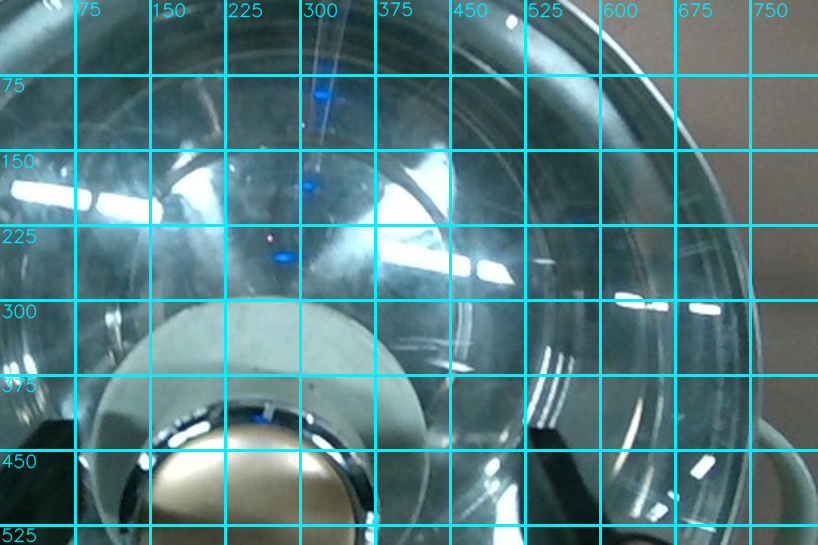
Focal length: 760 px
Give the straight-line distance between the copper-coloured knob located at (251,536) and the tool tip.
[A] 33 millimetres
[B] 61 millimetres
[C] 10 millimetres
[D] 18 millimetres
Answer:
A
